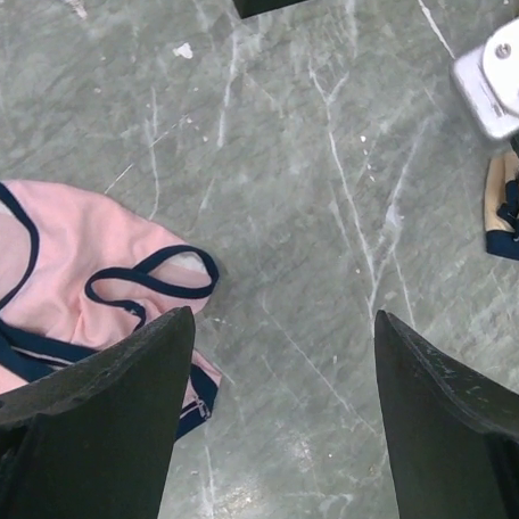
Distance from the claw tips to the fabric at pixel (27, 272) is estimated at 20.9 centimetres.
